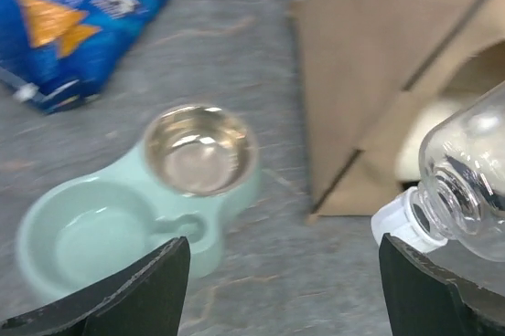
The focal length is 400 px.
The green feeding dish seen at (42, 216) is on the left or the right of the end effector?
left

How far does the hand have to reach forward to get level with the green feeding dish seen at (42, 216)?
16 cm

